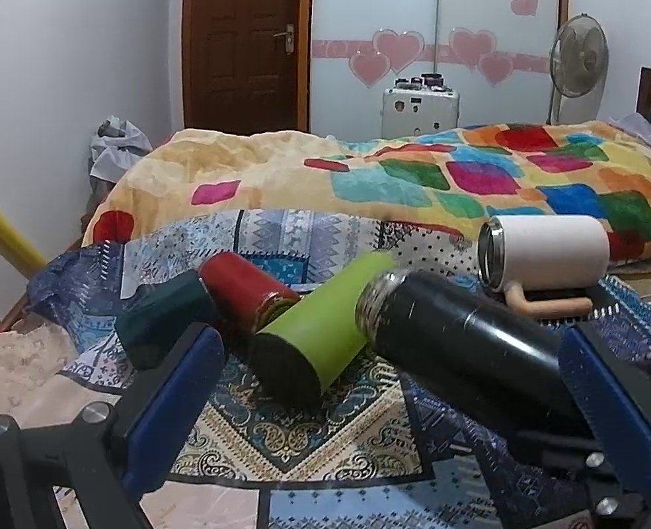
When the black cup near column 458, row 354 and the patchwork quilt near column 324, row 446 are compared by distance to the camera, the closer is the black cup.
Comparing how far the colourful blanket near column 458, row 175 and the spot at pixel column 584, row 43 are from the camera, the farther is the spot at pixel column 584, row 43.
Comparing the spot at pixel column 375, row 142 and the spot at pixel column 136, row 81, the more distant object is the spot at pixel column 136, row 81.
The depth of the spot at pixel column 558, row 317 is 0.358 m.
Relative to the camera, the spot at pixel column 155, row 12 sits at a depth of 2.111 m.
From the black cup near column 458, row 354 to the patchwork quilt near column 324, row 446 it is 0.129 m.
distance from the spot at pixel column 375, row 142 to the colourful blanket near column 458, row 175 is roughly 0.435 m
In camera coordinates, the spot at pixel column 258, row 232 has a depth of 0.625 m.
